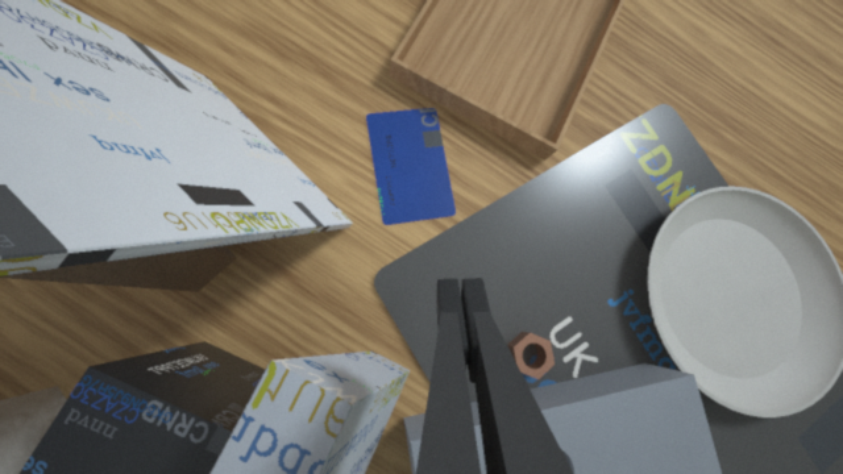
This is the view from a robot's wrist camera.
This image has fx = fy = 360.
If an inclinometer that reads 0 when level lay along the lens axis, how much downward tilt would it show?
77°
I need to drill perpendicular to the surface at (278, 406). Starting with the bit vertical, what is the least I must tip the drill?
14°
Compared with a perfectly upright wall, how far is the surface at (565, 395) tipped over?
0°
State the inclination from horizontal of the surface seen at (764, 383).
29°
